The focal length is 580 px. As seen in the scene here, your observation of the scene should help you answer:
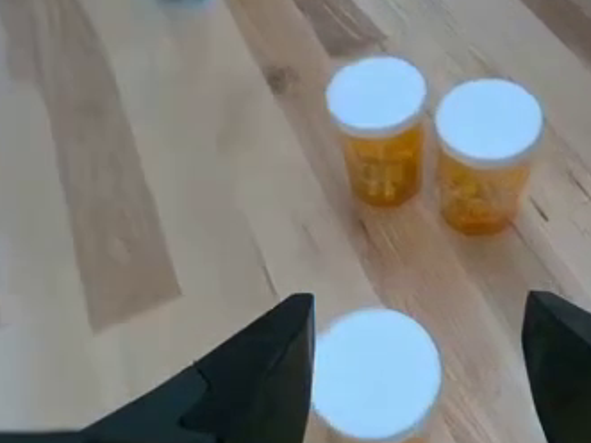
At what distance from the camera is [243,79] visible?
0.377 m

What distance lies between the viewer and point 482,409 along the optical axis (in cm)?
24.1

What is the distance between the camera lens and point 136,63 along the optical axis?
40.4cm

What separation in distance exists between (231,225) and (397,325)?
0.141 m

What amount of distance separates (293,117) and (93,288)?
14.6cm

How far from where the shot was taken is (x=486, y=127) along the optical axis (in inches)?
9.35

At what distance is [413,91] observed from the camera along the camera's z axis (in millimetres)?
255

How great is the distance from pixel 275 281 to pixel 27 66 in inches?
10.05

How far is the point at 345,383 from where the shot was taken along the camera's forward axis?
0.632 feet

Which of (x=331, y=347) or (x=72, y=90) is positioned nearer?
(x=331, y=347)

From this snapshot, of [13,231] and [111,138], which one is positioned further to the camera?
[111,138]

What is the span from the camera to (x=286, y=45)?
1.267 feet

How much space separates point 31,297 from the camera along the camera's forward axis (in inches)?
12.56

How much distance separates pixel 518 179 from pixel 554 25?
0.530 feet

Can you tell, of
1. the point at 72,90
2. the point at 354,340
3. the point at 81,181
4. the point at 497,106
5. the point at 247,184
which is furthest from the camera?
the point at 72,90

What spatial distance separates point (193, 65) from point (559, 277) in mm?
264

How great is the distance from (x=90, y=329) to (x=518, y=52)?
289 millimetres

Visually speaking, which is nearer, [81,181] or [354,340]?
[354,340]

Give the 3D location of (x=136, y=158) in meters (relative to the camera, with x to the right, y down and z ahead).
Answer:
(-0.092, -0.037, 0.358)

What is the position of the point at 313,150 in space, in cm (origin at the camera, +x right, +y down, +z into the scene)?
(1.1, -4.0, 33.4)

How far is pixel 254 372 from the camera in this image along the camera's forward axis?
0.244 feet

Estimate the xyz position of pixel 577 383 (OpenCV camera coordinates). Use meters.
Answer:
(0.040, 0.023, 0.079)

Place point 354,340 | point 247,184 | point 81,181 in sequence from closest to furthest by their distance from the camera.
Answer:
point 354,340
point 247,184
point 81,181
